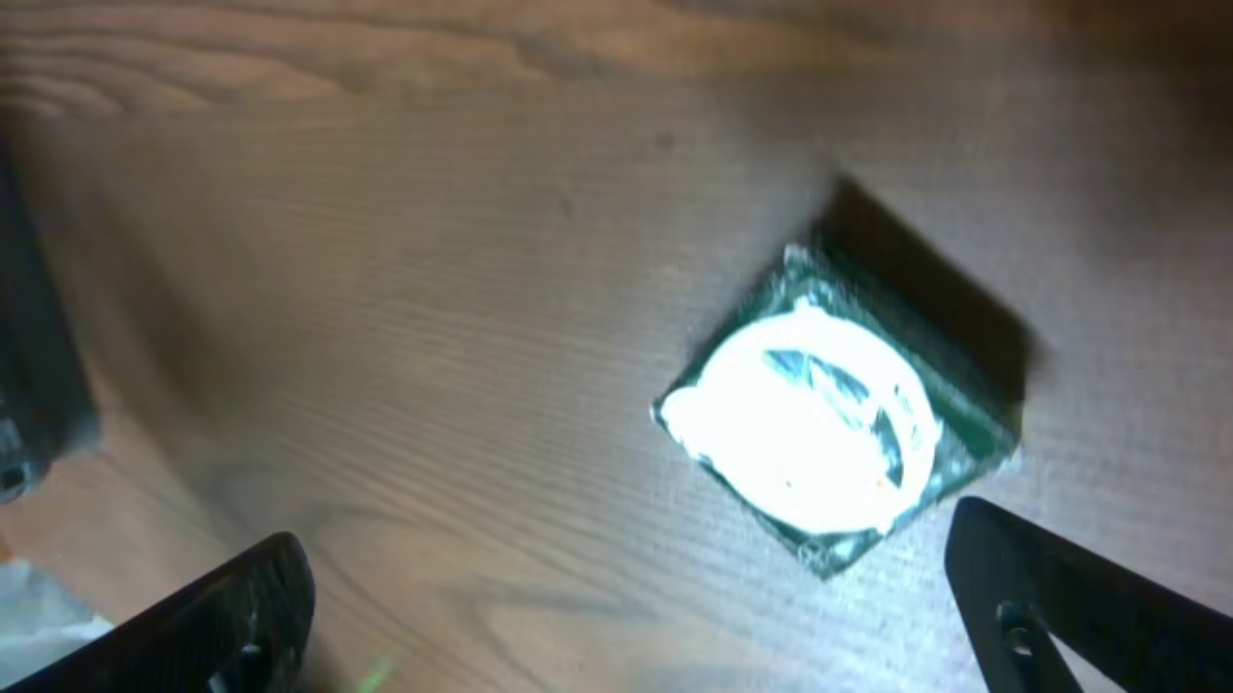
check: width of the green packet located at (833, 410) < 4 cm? no
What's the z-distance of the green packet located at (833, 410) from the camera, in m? 0.138 m, roughly.
